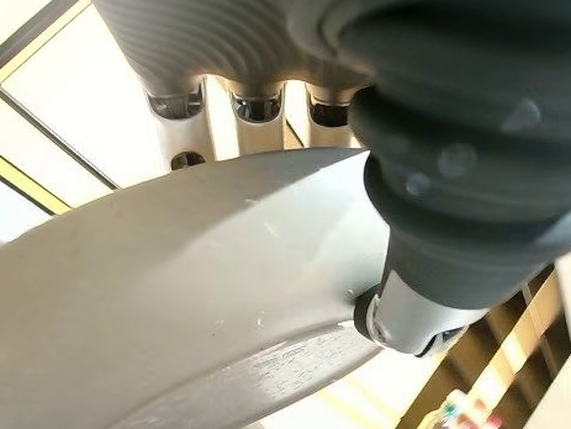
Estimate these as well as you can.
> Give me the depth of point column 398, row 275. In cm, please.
8.9
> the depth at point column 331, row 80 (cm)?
12.0
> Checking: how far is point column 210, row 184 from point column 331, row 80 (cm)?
5.0
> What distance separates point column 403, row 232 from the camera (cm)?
6.7
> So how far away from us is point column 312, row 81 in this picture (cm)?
12.2
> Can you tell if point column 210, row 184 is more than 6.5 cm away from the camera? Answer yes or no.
yes
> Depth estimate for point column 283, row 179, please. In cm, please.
10.1
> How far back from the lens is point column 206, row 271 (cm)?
9.5
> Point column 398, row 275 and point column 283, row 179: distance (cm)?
3.8
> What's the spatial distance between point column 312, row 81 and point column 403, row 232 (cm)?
7.1
